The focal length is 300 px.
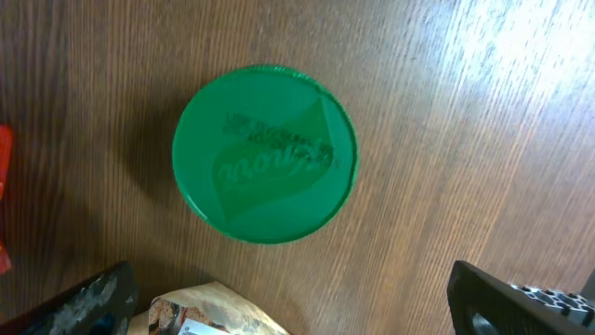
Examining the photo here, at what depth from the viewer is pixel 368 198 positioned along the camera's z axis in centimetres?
20.4

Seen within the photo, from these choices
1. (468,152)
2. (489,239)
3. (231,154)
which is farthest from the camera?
(489,239)

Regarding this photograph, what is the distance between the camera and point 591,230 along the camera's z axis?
219 mm

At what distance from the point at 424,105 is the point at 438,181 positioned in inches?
2.10

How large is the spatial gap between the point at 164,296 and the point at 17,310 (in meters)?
0.168

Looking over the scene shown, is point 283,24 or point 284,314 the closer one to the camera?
point 283,24

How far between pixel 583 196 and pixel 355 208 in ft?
0.532

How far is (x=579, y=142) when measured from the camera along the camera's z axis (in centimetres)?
19.8

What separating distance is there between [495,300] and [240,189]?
0.081m

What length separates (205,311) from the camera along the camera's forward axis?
15.3 centimetres

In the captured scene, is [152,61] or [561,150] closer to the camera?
[152,61]

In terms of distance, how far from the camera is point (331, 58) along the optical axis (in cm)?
17.6

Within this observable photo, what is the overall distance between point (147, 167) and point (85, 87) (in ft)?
0.190

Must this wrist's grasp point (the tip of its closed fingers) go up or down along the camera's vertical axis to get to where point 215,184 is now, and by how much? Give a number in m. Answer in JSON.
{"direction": "up", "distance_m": 0.028}

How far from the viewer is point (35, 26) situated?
16.5 centimetres

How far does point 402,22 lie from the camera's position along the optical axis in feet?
0.565

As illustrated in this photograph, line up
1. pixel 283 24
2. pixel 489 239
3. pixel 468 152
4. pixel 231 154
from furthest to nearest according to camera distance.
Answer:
pixel 489 239
pixel 468 152
pixel 283 24
pixel 231 154

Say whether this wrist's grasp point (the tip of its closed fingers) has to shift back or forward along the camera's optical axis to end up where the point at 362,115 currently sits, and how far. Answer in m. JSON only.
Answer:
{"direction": "forward", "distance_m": 0.093}

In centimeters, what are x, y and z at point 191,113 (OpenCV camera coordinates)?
(-3.5, -1.8, 10.1)

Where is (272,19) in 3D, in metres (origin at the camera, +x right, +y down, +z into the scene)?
(-0.012, -0.083, 0.169)

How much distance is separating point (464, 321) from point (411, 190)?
12.9 centimetres

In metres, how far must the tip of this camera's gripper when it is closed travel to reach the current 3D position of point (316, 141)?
0.046

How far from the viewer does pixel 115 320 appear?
0.081m

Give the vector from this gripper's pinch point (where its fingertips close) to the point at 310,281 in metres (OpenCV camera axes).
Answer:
(0.012, 0.050, 0.127)

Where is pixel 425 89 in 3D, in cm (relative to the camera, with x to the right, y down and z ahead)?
(8.0, -4.7, 18.4)

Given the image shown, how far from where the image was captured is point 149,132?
0.606 feet
